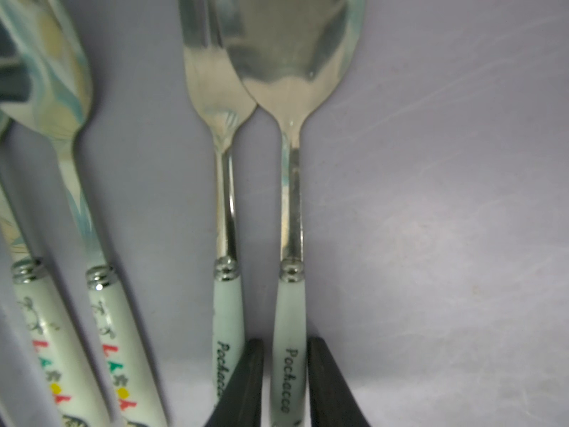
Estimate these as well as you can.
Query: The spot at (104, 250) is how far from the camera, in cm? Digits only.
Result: 8.6
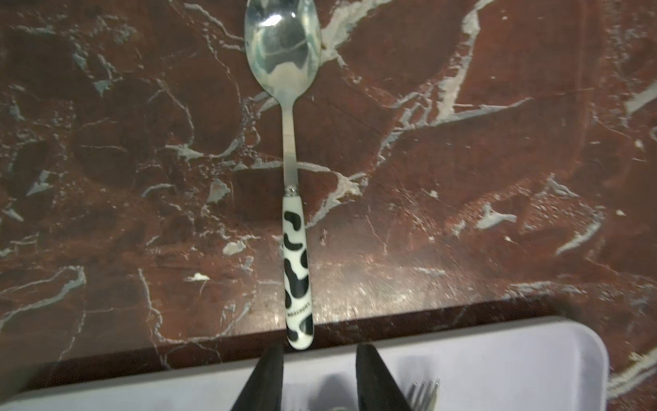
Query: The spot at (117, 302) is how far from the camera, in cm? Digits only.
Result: 15.1
